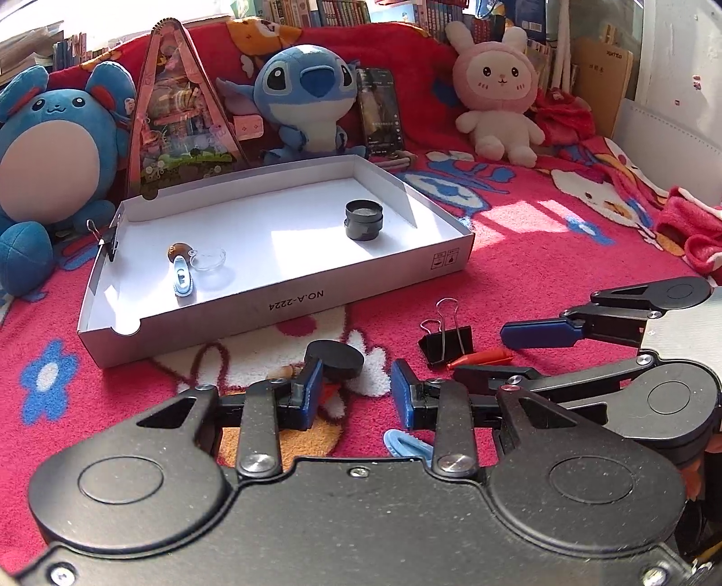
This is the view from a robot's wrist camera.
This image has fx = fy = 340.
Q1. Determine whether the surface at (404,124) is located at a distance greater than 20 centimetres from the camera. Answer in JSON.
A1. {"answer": true}

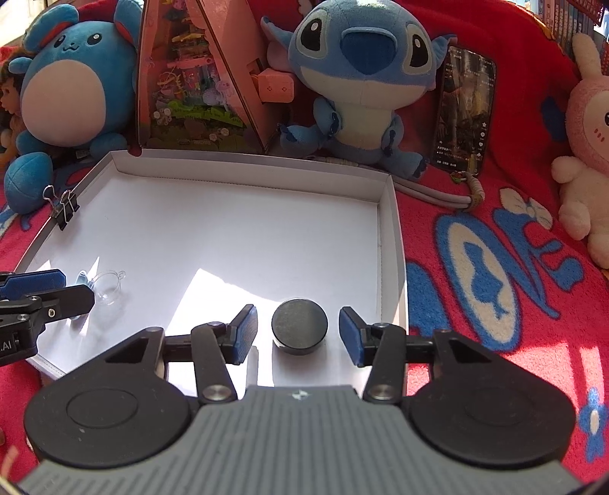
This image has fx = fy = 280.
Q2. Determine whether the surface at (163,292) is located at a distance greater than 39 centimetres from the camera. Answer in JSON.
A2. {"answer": false}

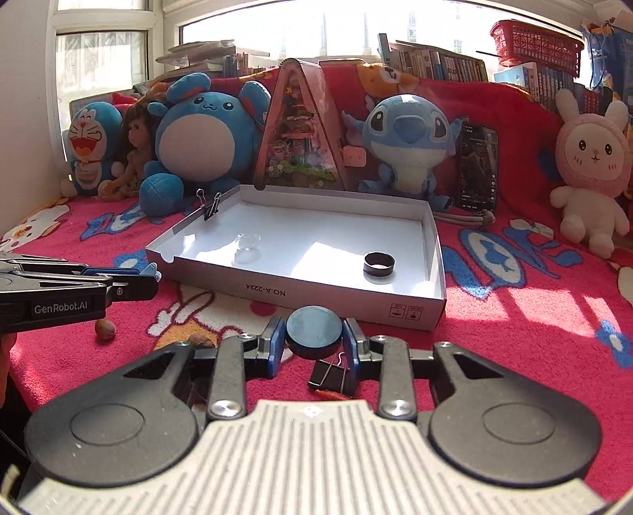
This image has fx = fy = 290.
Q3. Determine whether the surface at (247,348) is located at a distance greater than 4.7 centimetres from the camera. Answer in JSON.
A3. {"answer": true}

